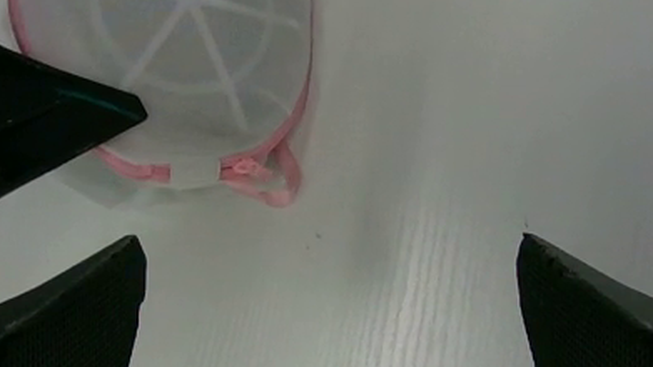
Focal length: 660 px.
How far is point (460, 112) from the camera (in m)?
0.314
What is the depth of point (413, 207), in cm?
31.5
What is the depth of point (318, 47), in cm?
35.7
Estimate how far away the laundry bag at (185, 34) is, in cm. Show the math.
Physical span ≈ 14.2 cm
Edge pixels: (14, 30), (311, 37)
Span in pixels = √((311 − 14)² + (37 − 30)²) = 297 px
Depth = focal length × physical span / span in pixels = 660 × 14.2 / 297 = 31.6 cm
